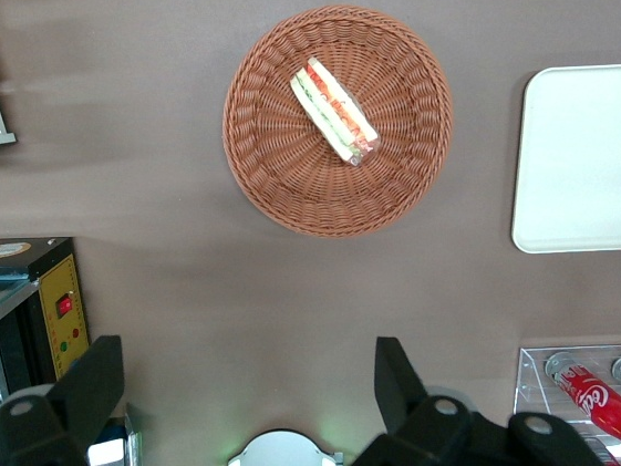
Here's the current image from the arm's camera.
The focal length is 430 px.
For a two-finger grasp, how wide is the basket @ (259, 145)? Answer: I'd put it at 29.2cm.
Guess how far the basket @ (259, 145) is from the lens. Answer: The basket @ (259, 145) sits about 59.9cm away.
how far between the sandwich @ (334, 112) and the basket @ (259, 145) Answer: Best guess: 13.5cm.
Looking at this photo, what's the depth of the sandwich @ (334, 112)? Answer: The sandwich @ (334, 112) sits about 50.7cm away.
